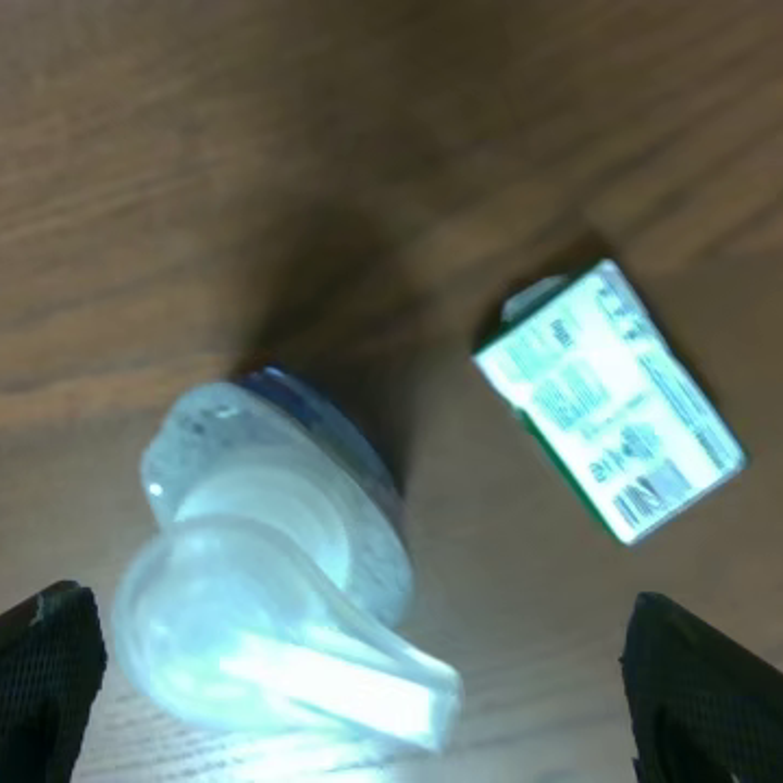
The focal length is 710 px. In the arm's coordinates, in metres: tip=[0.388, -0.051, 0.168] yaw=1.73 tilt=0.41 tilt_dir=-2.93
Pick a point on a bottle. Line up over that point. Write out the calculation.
Bottle: at (264, 590)
Where the gripper would land: (354, 600)
Offset right in the image ≈ -0.014 m
Offset up in the image ≈ 0.003 m
Image right, in the arm's axes = (cos(yaw), sin(yaw)) = (cos(1.73), sin(1.73)) = (-0.159, 0.987)
Image up, in the arm's axes = (-sin(yaw), cos(yaw)) = (-0.987, -0.159)
Move = offset right × image right + offset up × image up = -0.014 × (-0.159, 0.987) + 0.003 × (-0.987, -0.159) = (-0.001, -0.014) m
New position = tip + move = (0.388, -0.051) + (-0.001, -0.014) = (0.387, -0.065) m
Distance to move = √((-0.001)² + (-0.014)²) = 0.014 m
Lined up to begin with (within 0.02 m)? 0.014 < 0.02, so yes
